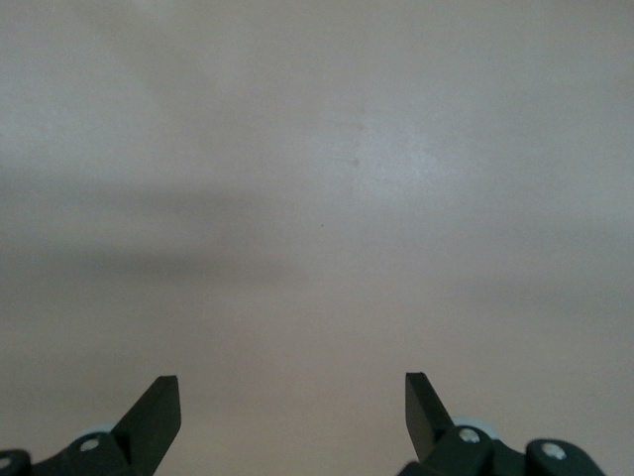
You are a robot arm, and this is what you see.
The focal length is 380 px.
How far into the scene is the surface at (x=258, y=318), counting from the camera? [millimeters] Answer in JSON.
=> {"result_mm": 537}
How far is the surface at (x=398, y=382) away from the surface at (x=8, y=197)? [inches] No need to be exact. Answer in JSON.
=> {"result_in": 23}
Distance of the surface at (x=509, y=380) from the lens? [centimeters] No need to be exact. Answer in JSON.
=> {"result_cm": 59}
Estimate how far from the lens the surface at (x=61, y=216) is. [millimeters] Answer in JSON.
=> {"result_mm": 492}
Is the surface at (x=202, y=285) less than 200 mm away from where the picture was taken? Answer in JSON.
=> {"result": false}
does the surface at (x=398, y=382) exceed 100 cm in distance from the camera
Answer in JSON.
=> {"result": false}
